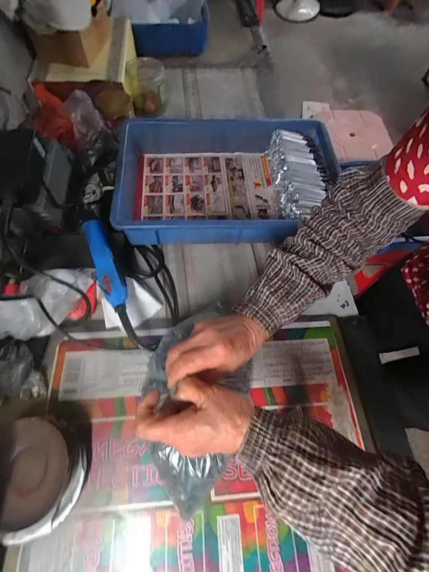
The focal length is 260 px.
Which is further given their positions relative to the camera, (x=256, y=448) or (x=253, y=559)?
(x=253, y=559)

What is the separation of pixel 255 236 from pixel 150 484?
0.419 metres

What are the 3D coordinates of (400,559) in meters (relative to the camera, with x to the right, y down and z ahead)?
(0.130, 0.192, 0.180)

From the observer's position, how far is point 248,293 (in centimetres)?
33.5

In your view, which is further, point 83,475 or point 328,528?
point 83,475

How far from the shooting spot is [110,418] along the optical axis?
0.379 meters

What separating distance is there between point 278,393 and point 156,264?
30.8 centimetres

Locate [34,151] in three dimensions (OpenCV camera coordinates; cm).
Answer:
(-30.1, -22.5, 42.9)

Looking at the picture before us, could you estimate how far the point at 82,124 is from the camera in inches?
20.56

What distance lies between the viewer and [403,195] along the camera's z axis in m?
0.272

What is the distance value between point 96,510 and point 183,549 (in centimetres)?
12.1

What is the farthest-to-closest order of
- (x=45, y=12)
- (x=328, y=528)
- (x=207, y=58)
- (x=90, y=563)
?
(x=207, y=58)
(x=45, y=12)
(x=90, y=563)
(x=328, y=528)

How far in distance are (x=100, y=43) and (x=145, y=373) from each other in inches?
29.46

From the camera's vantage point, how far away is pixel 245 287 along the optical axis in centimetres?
47.5

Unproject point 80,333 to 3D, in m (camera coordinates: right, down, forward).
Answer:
(-0.222, 0.079, 0.423)

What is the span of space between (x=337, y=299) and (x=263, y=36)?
897 millimetres

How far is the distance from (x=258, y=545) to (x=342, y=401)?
22.2 centimetres

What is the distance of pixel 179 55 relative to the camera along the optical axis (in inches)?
30.71

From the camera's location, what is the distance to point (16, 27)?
0.523 m

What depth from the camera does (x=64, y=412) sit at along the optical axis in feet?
1.222

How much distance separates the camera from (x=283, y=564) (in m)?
0.321

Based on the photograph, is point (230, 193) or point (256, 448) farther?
point (230, 193)

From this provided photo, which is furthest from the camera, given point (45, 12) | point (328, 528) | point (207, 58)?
point (207, 58)
